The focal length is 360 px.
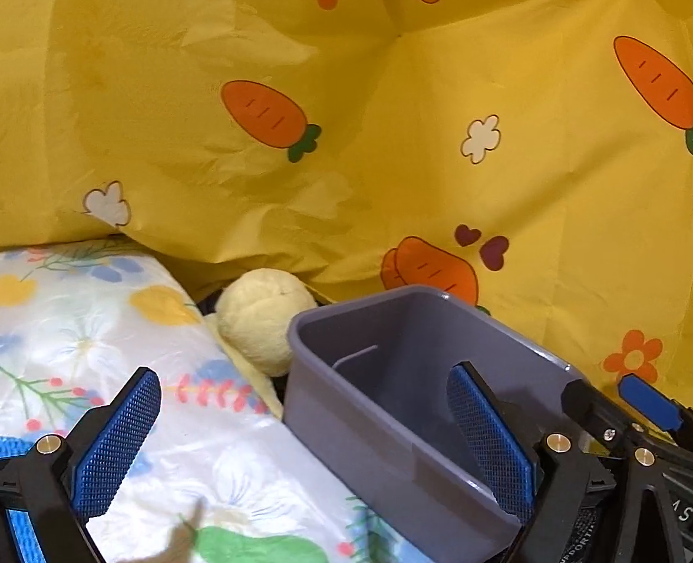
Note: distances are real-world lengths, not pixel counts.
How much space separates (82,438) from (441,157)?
1.629ft

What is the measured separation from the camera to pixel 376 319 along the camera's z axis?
1.136 feet

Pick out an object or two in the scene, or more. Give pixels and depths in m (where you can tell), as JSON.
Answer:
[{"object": "cream plush ball", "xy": [263, 316], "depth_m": 0.413}, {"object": "floral bedsheet", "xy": [85, 331], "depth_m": 0.262}, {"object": "yellow carrot-print curtain", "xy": [309, 102], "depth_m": 0.471}, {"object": "blue foam net", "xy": [31, 544]}]

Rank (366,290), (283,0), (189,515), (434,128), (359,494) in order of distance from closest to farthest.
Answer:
1. (189,515)
2. (359,494)
3. (283,0)
4. (434,128)
5. (366,290)

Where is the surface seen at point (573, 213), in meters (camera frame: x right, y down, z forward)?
(0.285, -0.080, 0.376)

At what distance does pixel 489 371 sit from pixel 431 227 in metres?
0.21

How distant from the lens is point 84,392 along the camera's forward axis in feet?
0.71

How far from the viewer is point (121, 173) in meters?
0.33

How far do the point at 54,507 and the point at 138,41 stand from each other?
44.8cm

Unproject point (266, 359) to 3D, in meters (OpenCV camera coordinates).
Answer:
(-0.095, 0.095, 0.417)

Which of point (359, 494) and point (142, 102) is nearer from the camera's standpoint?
point (359, 494)

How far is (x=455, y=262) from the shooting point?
497 millimetres

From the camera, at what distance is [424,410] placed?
0.42 metres

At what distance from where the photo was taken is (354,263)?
23.62 inches

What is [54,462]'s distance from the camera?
0.170 ft

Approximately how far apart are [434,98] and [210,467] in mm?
514

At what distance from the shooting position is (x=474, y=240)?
0.46 meters

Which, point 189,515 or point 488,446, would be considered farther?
point 189,515
